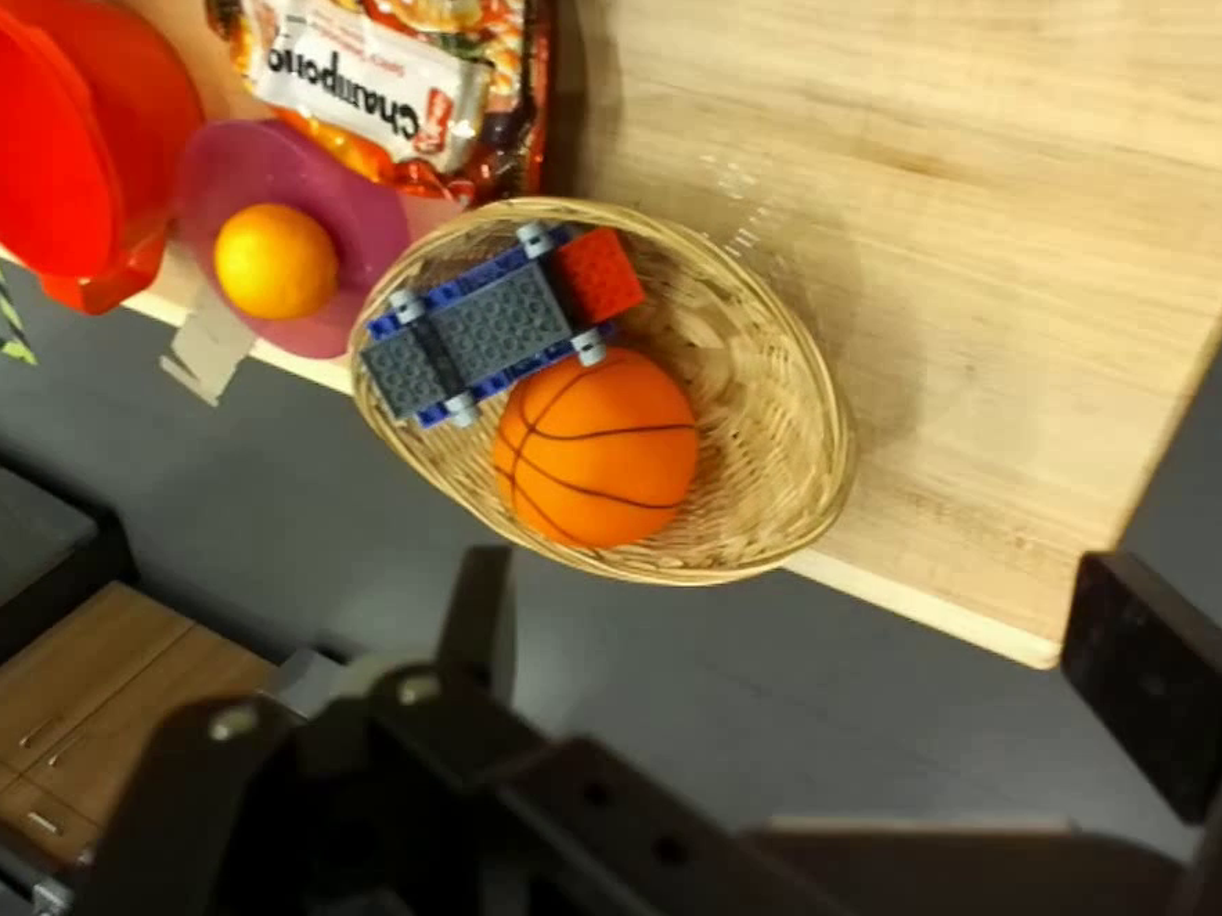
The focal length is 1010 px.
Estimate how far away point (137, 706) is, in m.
2.526
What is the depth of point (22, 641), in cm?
266.1
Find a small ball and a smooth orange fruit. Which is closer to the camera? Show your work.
Small ball: at (598, 446), depth ≈ 39.5 cm
Smooth orange fruit: at (273, 260), depth ≈ 47.6 cm
Compare the depths: 39.5 < 47.6
Answer: small ball
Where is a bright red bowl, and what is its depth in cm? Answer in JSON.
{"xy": [18, 143], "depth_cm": 54.4}
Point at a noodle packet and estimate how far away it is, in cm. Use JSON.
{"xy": [386, 79], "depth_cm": 39.6}
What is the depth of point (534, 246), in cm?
37.9
